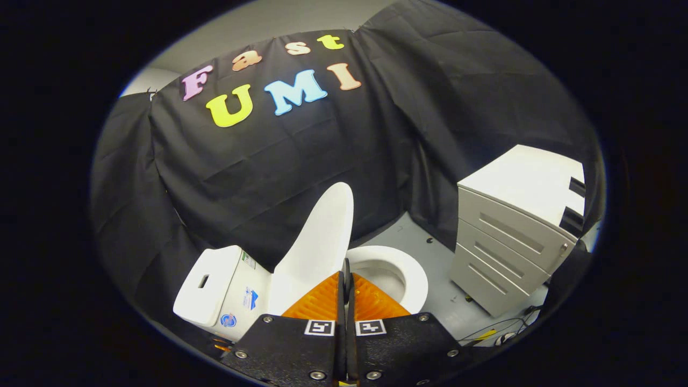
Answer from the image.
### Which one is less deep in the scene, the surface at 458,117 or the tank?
the tank

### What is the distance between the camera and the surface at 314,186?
1.132 metres

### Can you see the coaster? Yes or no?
no

